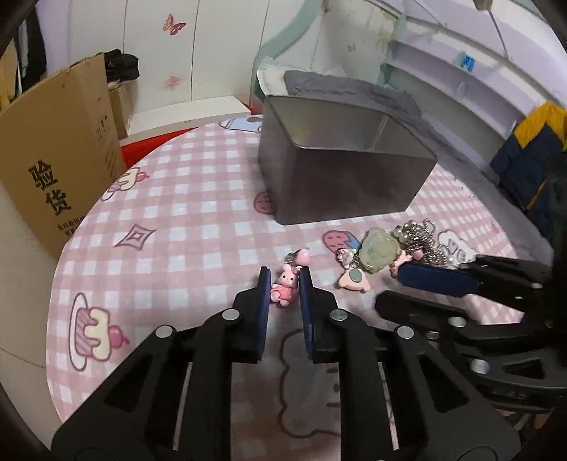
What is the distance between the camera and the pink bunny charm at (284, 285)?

Roughly 12.7 cm.

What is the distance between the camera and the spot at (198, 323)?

Roughly 10.6 cm.

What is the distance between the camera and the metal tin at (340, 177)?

Roughly 14.1 cm.

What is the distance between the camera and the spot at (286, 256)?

Roughly 14.7 cm.

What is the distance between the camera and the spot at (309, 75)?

Roughly 102.6 cm.

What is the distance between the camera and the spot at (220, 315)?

Roughly 7.8 cm.

